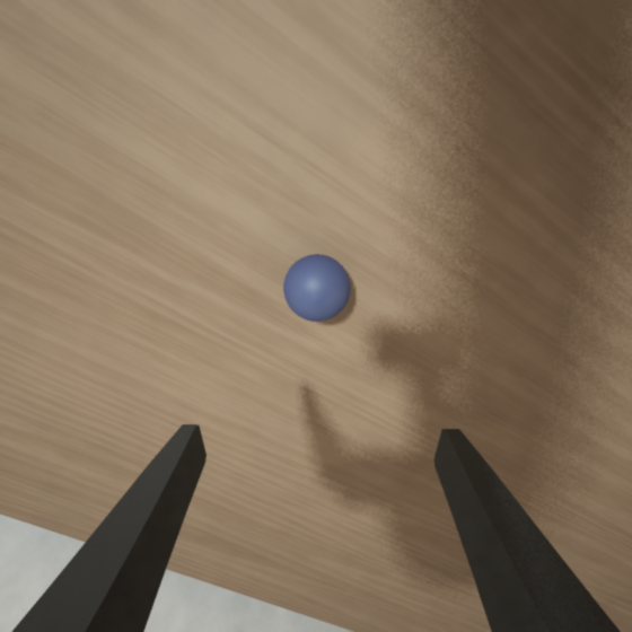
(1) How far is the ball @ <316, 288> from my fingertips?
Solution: 0.077 meters
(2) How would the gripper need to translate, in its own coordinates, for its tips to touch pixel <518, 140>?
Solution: Right by 0.097 meters, up by 0.092 meters and forward by 0.104 meters
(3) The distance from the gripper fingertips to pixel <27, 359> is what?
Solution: 0.268 meters
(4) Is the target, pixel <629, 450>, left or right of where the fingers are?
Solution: Right
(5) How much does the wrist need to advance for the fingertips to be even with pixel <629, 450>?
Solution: 0.101 meters
